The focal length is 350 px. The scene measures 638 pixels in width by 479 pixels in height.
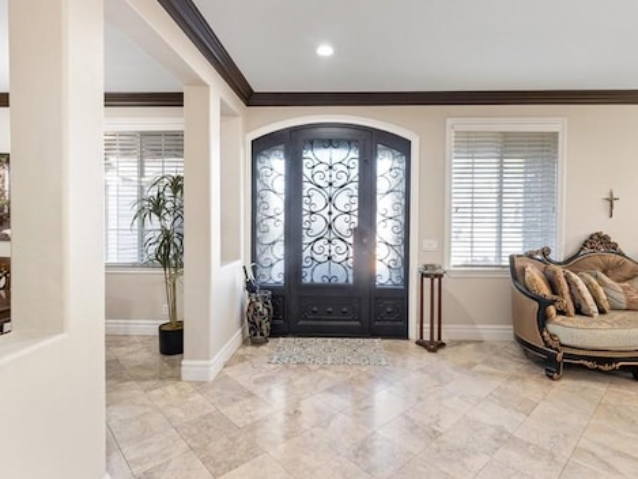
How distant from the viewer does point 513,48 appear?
2.73m

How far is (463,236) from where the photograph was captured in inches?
157

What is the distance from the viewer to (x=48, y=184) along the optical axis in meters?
1.47

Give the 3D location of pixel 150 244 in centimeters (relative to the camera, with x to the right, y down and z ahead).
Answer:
(-187, 4, 407)

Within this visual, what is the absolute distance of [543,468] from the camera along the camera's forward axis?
200 cm

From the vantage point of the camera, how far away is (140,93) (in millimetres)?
3981

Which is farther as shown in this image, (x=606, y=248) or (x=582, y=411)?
(x=606, y=248)

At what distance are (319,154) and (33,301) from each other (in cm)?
305

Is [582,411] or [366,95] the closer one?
[582,411]

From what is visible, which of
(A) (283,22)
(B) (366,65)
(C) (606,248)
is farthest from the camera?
(C) (606,248)

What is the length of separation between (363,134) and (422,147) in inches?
26.8

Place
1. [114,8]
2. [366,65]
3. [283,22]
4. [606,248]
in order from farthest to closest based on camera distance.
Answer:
[606,248], [366,65], [283,22], [114,8]

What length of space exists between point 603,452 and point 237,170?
3.74 meters

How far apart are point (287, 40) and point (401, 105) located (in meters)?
1.67

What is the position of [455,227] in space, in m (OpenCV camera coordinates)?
(1.57, -0.14, 3.99)

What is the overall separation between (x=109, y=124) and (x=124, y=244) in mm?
1370

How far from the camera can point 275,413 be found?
2595 millimetres

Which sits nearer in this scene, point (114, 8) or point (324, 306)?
point (114, 8)

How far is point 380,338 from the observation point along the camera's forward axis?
4.07 meters

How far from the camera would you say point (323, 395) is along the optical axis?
2825mm

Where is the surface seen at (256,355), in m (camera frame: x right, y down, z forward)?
(-0.61, 1.15, 3.60)

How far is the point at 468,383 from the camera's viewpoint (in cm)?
298

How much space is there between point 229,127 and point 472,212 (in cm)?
288
